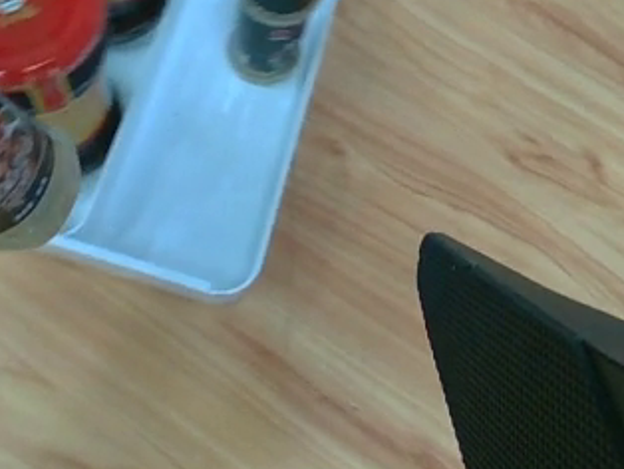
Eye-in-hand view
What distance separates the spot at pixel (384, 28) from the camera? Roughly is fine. It's 43cm away.
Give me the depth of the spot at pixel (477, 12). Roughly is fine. About 45cm.
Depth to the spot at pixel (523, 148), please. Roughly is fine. Maybe 43cm.
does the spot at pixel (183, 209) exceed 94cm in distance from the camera no
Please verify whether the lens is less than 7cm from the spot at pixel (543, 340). no
